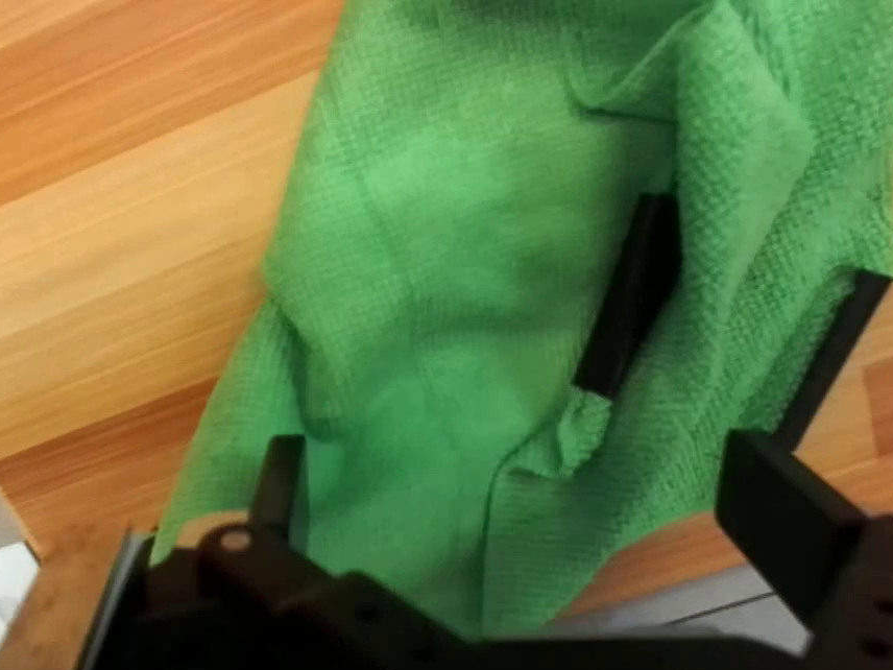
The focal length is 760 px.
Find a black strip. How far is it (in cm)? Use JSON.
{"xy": [645, 274], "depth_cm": 17.9}
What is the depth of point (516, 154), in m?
0.18
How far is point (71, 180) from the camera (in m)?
0.19
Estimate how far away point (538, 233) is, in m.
0.18
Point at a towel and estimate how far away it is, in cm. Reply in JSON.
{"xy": [510, 113], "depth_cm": 17.6}
